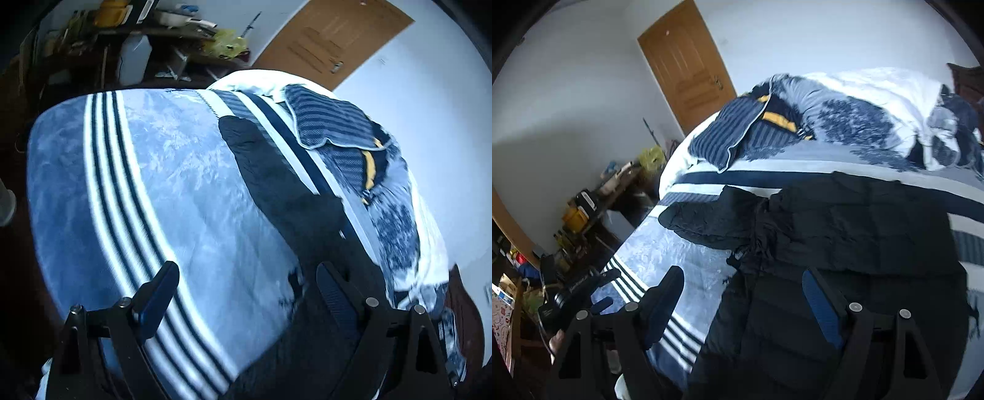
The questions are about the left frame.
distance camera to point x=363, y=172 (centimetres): 67.4
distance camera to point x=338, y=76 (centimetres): 129.6
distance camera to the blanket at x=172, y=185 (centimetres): 26.0
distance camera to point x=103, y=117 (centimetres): 22.6
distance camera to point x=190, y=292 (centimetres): 20.7
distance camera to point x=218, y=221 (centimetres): 27.8
